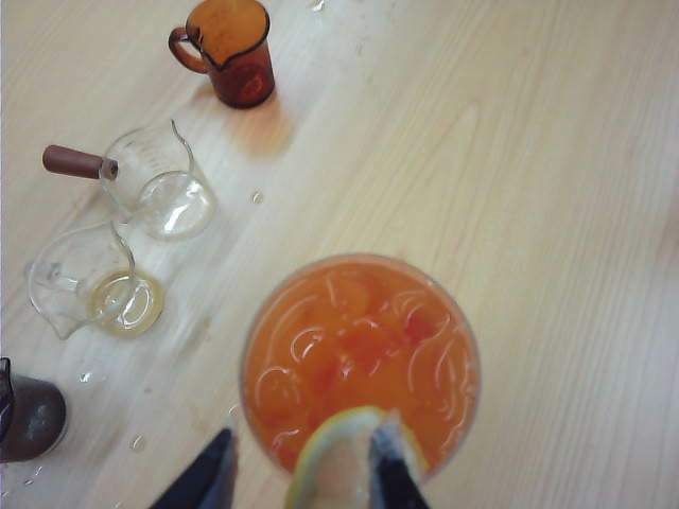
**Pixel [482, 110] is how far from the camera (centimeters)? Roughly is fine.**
Pixel [482, 110] sits about 40 centimeters away.

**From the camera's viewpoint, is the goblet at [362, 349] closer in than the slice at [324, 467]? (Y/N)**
N.

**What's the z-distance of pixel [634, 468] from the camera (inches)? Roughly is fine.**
Looks like 12 inches.

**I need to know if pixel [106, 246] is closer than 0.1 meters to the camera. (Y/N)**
N.

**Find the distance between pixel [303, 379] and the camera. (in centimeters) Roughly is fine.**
I'd say 15 centimeters.

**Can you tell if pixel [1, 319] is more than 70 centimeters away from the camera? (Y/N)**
N.

